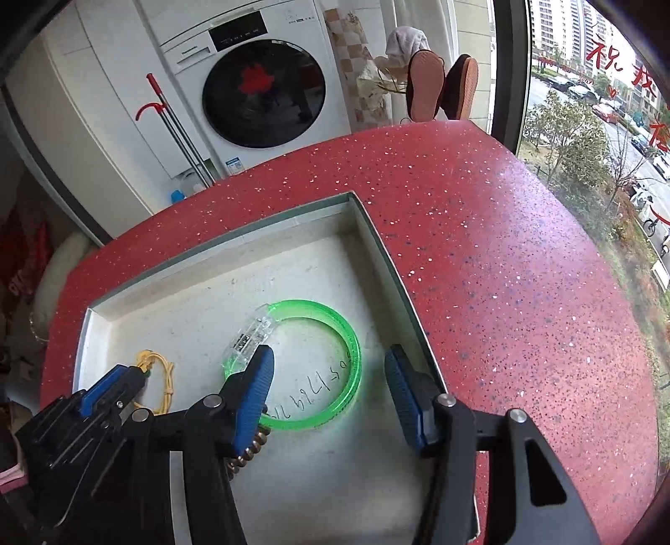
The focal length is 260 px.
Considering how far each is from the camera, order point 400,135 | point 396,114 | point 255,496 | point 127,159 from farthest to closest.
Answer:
point 396,114 → point 127,159 → point 400,135 → point 255,496

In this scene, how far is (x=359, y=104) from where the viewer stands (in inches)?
36.61

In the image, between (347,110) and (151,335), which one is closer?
(151,335)

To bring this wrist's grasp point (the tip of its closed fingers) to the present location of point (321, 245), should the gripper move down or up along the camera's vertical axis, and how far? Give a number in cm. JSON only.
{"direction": "up", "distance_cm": 6.6}

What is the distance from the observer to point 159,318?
19.2 cm

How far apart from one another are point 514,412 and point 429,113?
766 millimetres

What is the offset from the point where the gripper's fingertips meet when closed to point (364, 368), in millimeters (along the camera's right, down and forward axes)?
(19, 9, 7)

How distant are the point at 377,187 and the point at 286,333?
14.9 cm

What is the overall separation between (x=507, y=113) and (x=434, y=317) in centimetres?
87.0

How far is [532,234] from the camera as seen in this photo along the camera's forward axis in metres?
0.16

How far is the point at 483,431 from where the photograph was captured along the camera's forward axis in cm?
6.5

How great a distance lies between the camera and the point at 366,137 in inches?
10.59

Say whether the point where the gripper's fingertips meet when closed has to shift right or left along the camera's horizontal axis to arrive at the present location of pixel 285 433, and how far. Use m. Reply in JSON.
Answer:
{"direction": "left", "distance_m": 0.025}

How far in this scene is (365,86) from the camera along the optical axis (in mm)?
659

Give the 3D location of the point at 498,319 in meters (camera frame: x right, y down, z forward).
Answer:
(0.105, 0.021, 0.135)

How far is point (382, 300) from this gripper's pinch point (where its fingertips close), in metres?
0.05

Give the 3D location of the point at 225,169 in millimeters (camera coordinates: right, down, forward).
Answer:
(-473, -534, 1030)

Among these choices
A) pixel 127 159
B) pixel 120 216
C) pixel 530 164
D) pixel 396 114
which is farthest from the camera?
pixel 530 164

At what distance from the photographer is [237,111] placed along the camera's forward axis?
2.650ft

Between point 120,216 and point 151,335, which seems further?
point 120,216

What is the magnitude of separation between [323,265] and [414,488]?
0.499ft

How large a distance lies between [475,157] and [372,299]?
202 millimetres

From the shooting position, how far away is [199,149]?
0.91m

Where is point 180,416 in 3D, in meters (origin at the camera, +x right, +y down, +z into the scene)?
(-0.054, 0.047, 0.074)

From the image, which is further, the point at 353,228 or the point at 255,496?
the point at 353,228

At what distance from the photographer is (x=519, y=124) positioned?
56.3 centimetres

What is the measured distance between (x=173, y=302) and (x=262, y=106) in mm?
959
